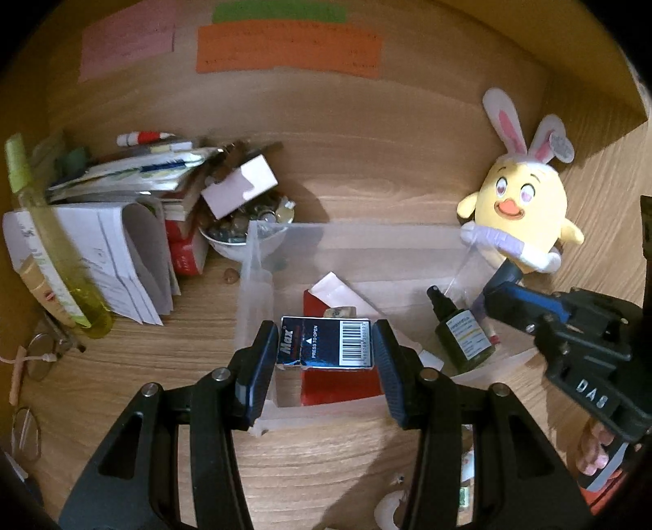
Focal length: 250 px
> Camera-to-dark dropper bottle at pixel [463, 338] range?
19.0 cm
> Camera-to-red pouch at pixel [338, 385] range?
15.9 cm
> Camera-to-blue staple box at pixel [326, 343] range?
11.8 cm
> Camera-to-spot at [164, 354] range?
18.7 cm
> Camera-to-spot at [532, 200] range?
23.8 cm
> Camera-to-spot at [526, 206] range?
24.6 cm
